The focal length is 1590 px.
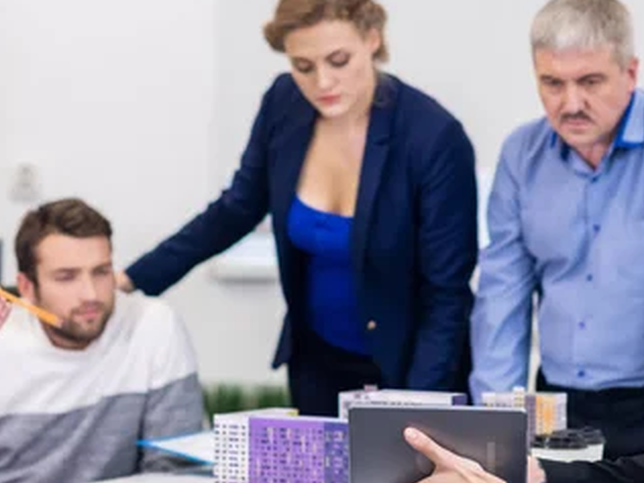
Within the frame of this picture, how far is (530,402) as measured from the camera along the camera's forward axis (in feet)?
8.51

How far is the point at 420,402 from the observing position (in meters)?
2.38

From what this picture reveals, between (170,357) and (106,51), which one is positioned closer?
(170,357)

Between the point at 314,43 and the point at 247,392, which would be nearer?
the point at 314,43

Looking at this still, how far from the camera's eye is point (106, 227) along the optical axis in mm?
3354

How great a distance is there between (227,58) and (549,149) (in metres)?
2.28

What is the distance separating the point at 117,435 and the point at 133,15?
7.90ft

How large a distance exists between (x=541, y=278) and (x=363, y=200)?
37 cm

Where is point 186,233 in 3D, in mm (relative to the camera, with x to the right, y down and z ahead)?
(-297, -18, 3494)

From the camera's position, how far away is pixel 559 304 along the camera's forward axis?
2.93m

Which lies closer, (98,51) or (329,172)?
(329,172)

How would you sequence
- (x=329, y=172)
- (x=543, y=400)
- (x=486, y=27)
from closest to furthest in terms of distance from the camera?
(x=543, y=400) < (x=329, y=172) < (x=486, y=27)

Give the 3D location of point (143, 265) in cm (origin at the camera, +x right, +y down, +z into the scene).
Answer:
(-39, 5, 349)

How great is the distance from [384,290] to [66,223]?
27.5 inches

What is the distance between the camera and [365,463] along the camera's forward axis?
6.76 ft

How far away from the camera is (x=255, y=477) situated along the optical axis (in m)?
2.50

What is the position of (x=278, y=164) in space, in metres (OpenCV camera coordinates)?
(-0.09, -0.16, 3.23)

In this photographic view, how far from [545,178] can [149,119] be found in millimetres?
2519

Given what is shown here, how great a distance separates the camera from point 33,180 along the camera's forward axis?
5.41 meters

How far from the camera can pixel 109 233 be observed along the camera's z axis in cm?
334

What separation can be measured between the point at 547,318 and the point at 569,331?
80 millimetres

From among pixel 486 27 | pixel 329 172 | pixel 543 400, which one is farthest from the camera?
pixel 486 27

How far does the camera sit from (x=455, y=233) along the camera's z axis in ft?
10.1
